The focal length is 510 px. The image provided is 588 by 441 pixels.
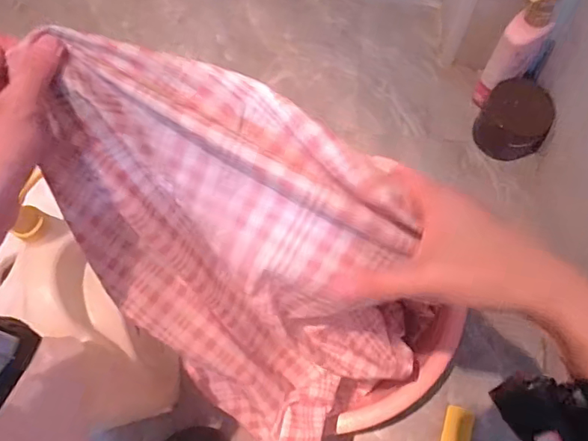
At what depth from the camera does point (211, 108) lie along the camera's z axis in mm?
341

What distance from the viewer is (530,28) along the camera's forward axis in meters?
0.715

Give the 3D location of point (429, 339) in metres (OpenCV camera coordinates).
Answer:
(0.162, 0.143, 0.609)

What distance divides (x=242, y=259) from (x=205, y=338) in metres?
0.120

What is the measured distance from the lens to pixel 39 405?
0.444 m

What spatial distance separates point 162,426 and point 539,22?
767 millimetres

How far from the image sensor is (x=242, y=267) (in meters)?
0.360

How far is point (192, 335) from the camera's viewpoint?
1.459 ft

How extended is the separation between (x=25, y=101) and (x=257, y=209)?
0.152m

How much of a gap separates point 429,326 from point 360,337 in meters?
0.162

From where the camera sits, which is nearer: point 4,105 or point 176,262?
point 4,105

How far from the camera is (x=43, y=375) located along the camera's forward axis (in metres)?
0.453

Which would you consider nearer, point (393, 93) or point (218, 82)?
point (218, 82)

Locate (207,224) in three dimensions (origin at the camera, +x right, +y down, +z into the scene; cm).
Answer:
(-6.0, 0.3, 36.3)

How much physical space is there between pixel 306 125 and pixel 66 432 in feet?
1.183

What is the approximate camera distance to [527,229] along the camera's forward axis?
2.469ft

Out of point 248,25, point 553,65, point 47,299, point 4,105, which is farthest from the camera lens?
point 248,25

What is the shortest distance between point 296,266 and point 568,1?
63.9cm

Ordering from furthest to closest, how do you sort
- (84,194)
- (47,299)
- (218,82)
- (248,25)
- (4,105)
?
1. (248,25)
2. (47,299)
3. (84,194)
4. (218,82)
5. (4,105)

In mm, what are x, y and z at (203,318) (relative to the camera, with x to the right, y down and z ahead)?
(-77, 84, 447)

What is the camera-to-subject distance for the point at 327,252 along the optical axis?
350 mm

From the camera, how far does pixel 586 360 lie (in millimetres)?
258

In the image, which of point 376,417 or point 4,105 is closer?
point 4,105
